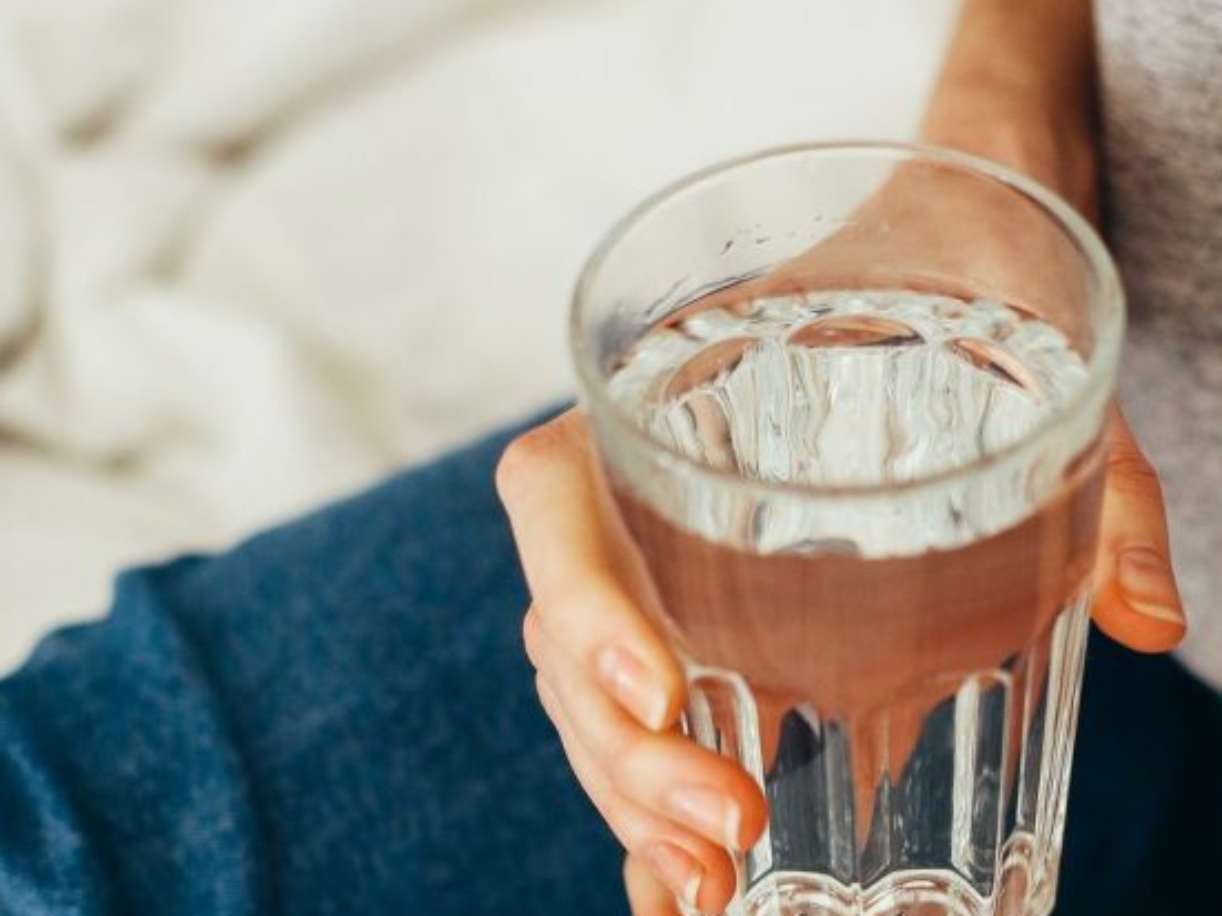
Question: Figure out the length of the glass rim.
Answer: 8.4 cm

